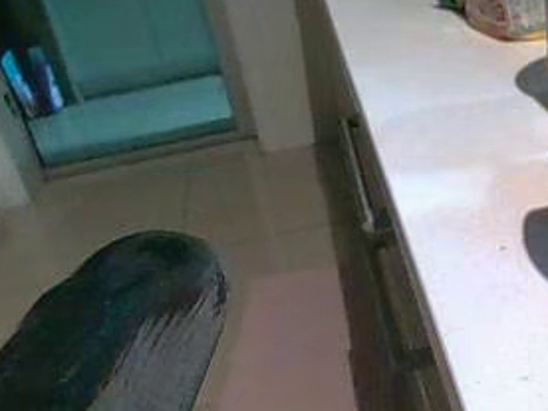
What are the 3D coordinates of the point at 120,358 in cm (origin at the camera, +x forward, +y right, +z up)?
(7.5, -1.3, -1.4)

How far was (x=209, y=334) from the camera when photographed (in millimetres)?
99

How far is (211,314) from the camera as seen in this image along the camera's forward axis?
99 mm

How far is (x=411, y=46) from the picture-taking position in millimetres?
578

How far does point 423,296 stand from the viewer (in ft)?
1.064

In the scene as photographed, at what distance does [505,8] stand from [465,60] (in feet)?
0.151

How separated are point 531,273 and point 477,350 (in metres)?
0.051

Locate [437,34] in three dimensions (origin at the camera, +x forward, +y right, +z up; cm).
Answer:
(58.6, 12.1, 12.6)

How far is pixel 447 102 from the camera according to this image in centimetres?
48.2

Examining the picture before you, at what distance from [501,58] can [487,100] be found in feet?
0.204

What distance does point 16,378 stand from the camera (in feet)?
0.236

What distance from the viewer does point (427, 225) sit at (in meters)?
0.370

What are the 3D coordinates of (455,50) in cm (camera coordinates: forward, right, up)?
(55.0, 12.7, 10.8)

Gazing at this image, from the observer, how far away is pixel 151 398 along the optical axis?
0.081 meters

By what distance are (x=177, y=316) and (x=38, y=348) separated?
0.054ft

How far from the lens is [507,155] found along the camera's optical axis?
16.05 inches

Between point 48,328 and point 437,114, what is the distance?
41.6cm

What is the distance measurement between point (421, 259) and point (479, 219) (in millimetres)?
37
